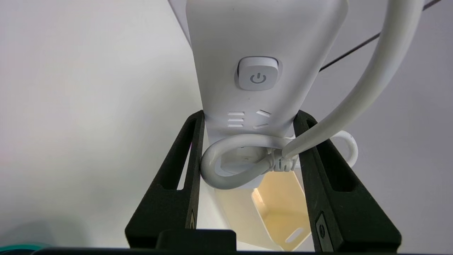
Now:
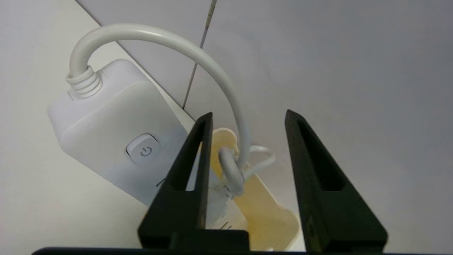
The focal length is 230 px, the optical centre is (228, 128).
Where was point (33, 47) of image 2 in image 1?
[136, 43]
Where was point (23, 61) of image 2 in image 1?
[128, 52]
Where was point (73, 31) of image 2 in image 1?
[163, 37]
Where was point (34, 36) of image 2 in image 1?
[137, 34]
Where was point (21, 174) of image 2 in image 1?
[116, 138]
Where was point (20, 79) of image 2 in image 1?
[124, 66]
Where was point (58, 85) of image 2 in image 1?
[147, 78]
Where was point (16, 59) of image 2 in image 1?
[123, 49]
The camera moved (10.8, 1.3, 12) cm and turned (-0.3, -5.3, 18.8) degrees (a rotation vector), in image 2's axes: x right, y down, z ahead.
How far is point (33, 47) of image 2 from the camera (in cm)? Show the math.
Match in image 1: (136, 43)
Lens distortion: small
Without the rotation = (136, 43) rotated by (0.3, 5.3, -18.8) degrees = (138, 74)
Shift in x = 138 - 33 = 105 px
Pixels from centre = 138 - 228 = -90 px
Depth = (focal length * move right - pixels from centre * move ahead) / shift = (230 * 10.8 - (-90) * 12) / 105 = (2484 - (-1080)) / 105 = 3564 / 105 = 33.9 cm
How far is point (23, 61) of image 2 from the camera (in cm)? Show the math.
Match in image 1: (128, 52)
Lens distortion: small
Without the rotation = (128, 52) rotated by (0.3, 5.3, -18.8) degrees = (134, 85)
Shift in x = 134 - 23 = 111 px
Pixels from centre = 134 - 228 = -94 px
Depth = (focal length * move right - pixels from centre * move ahead) / shift = (230 * 10.8 - (-94) * 12) / 111 = (2484 - (-1128)) / 111 = 3612 / 111 = 32.5 cm
